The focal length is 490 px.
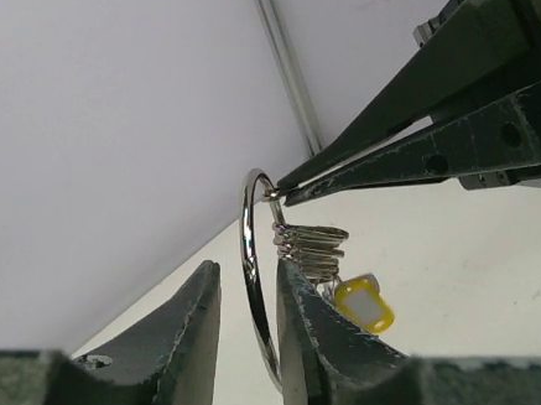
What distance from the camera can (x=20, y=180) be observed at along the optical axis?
0.69 meters

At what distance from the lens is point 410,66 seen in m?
0.17

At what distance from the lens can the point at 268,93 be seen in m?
0.97

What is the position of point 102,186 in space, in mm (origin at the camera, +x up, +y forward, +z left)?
(26, 772, 272)

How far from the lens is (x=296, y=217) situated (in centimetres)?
86.2

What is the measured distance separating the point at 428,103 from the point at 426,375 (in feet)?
0.47

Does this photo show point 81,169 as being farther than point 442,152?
Yes

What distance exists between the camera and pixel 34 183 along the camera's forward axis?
702 mm

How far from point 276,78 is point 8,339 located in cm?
67.0

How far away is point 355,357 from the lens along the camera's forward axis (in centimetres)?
7.7

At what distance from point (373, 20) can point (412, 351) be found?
0.53 meters

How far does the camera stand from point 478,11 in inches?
5.45

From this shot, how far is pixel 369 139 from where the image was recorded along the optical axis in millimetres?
189

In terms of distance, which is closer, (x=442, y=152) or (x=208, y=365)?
(x=208, y=365)

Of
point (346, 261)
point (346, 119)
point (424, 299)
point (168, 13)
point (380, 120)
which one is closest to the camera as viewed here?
point (380, 120)

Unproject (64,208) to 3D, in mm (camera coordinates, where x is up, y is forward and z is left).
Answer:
(-10, 736, 318)

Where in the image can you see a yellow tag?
(364, 302)

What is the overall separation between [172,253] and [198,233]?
0.206 ft
